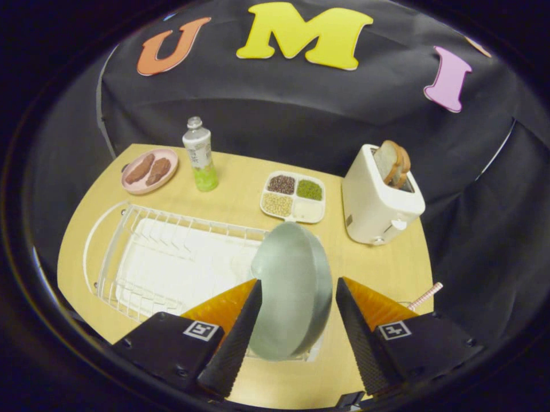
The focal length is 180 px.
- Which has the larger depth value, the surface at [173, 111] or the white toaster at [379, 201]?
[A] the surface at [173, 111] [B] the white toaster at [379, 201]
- [A]
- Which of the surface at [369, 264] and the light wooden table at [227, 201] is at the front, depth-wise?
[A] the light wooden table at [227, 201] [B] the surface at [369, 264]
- [B]
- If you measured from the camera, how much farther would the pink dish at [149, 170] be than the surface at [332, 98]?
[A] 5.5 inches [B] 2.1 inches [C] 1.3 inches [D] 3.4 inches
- [D]
